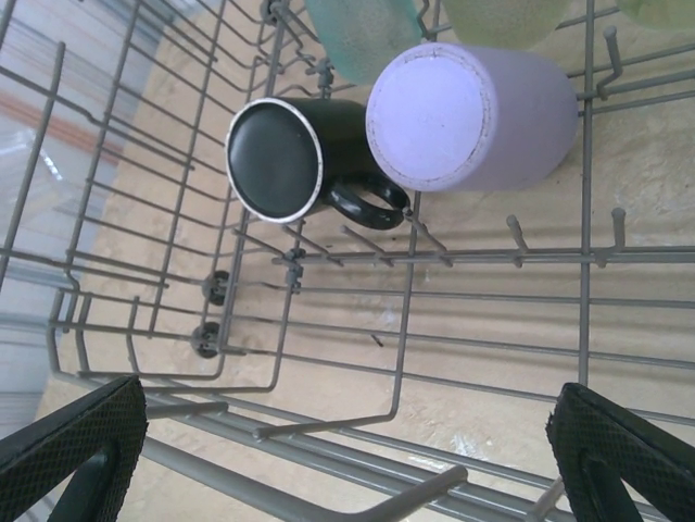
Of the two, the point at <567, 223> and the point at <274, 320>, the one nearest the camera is the point at <567, 223>.
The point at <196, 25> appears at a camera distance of 0.66 metres.
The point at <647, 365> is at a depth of 0.24 metres.
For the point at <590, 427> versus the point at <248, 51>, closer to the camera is the point at <590, 427>.
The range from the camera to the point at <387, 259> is 0.30 metres.
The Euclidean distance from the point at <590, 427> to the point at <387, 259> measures 0.23 metres.
